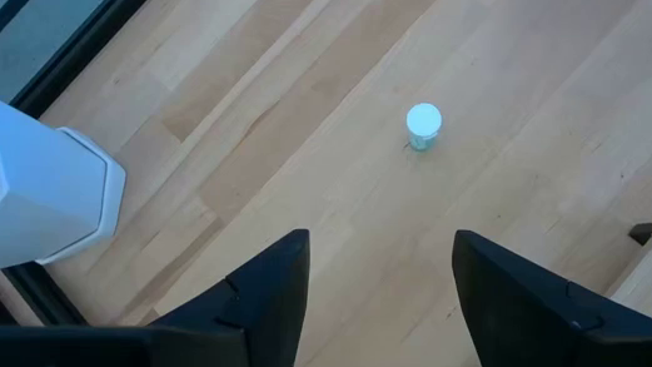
1. Tell me how far into the scene the white-capped bottle located at (423, 124) sits, measured from the camera. [millimetres] Digits only.
310
2. Verify: pixel (626, 232) has smaller depth from the camera than pixel (71, 308).
yes
3. what depth is pixel (239, 257) at
[millimetres] Digits only.
387
